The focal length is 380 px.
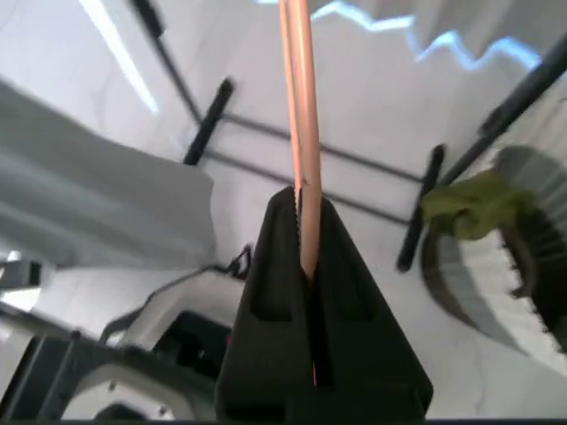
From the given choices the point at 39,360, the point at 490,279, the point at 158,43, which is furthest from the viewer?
the point at 158,43

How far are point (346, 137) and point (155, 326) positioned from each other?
0.81 m

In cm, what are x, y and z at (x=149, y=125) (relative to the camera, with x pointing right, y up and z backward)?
(-46.2, 29.8, -129.4)

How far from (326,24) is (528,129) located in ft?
2.66

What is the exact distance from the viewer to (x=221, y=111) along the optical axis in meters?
1.28

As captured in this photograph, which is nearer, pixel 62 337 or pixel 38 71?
pixel 62 337

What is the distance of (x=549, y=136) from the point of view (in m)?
0.83

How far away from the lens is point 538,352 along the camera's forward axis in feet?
2.30

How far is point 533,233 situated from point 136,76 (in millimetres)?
1342

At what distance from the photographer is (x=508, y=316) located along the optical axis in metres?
0.72

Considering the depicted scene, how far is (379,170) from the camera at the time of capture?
1.21m

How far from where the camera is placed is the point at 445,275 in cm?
92.5

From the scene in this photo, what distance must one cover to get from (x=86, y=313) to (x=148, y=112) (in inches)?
27.14

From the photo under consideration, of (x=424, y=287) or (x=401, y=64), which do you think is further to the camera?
(x=401, y=64)

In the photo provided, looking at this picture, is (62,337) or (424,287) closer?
(62,337)

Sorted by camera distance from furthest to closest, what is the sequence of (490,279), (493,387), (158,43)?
(493,387) → (158,43) → (490,279)

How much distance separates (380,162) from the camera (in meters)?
1.22

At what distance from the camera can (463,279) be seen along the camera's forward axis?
0.83m

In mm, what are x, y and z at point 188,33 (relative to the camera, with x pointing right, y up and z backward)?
(-350, 657, -1387)

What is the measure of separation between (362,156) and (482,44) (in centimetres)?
52.0

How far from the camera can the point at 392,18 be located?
4.330 ft

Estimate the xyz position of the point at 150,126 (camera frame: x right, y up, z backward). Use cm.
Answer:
(-45.7, 29.4, -129.3)

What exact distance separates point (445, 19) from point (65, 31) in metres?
1.36
